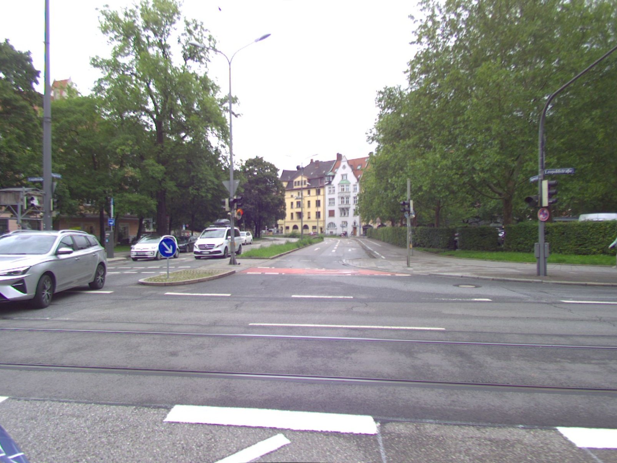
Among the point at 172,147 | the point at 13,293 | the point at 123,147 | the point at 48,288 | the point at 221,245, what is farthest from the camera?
the point at 172,147

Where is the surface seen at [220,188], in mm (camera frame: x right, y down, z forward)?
(-9126, -4342, 39234)

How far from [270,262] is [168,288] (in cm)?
917

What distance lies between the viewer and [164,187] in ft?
135

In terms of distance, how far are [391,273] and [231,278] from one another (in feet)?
18.9

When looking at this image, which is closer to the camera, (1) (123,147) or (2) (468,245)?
(2) (468,245)

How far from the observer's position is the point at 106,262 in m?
10.6

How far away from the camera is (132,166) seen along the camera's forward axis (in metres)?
34.9

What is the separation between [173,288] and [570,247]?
20.5 m

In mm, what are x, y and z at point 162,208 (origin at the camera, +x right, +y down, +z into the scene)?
(-15590, -2384, 40249)

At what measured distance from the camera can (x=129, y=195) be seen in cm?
3271

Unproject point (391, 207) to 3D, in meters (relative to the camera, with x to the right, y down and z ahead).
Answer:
(9.68, -2.74, 45.37)

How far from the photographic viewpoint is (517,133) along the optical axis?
24959mm

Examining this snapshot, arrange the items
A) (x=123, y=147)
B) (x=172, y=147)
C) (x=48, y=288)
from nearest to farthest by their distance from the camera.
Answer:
(x=48, y=288) → (x=123, y=147) → (x=172, y=147)

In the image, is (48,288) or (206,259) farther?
(206,259)

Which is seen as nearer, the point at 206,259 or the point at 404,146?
the point at 206,259

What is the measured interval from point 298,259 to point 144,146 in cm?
2229

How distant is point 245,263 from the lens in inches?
698

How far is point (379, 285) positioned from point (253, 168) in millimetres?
69108

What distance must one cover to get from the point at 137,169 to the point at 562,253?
1226 inches

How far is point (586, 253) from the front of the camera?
62.3 ft

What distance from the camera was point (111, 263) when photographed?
10.9m

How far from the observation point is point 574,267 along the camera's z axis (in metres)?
14.9
